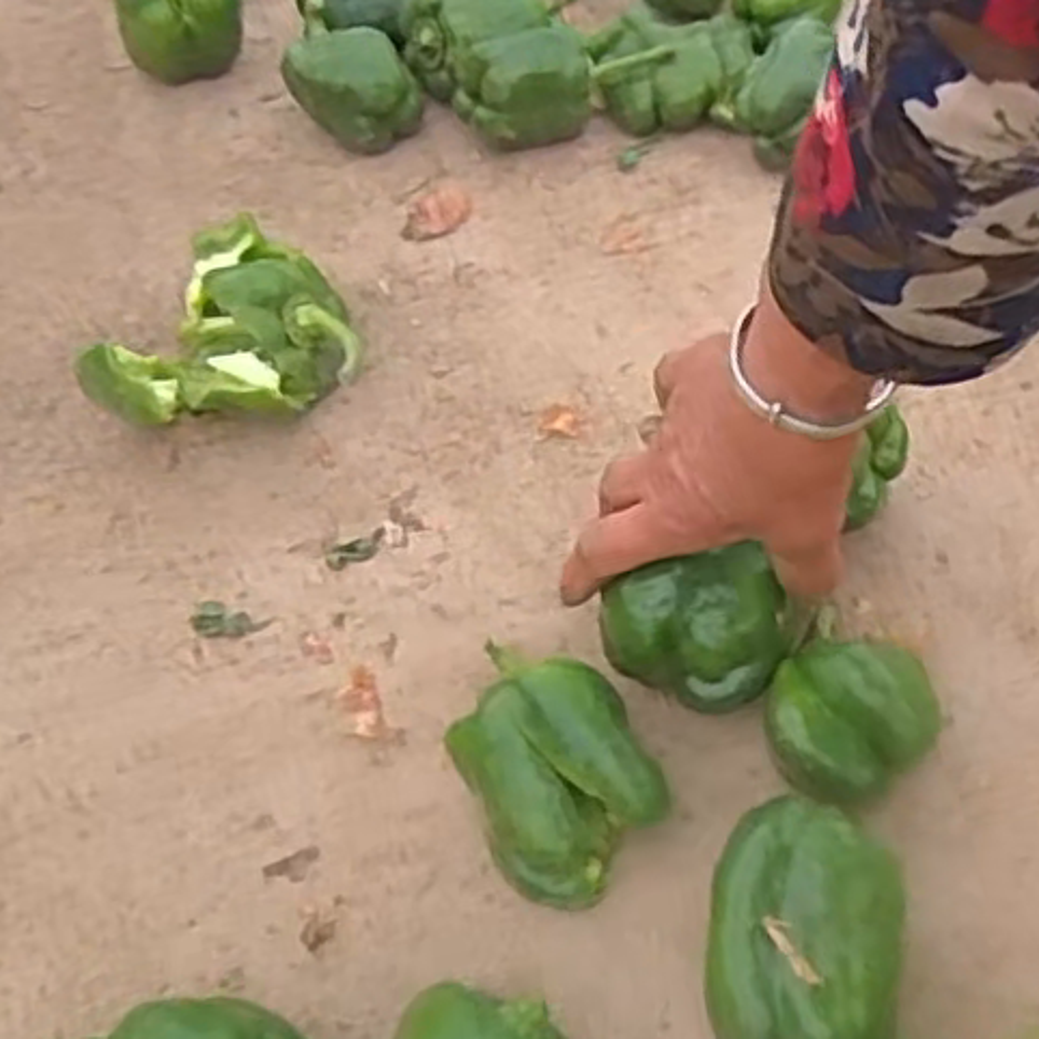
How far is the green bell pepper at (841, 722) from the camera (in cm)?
46.6
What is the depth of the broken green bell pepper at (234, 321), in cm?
59.7
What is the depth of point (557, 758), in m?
0.435
